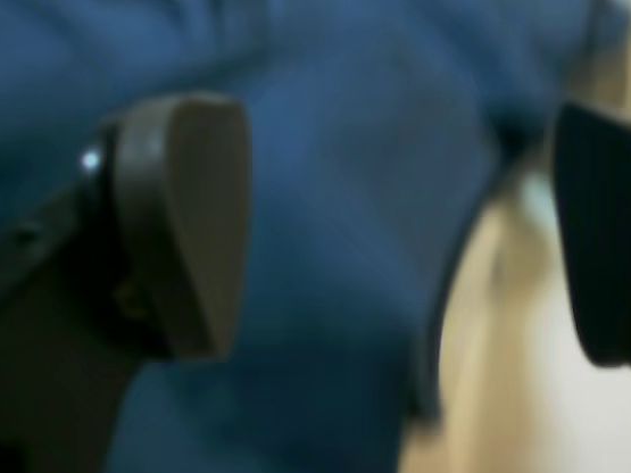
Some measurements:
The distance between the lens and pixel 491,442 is 8.1 in.
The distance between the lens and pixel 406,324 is 8.3 in.
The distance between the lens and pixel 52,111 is 9.5 in.
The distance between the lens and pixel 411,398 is 8.1 in.
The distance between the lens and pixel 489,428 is 8.2 in.
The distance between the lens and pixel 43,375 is 3.1 in.
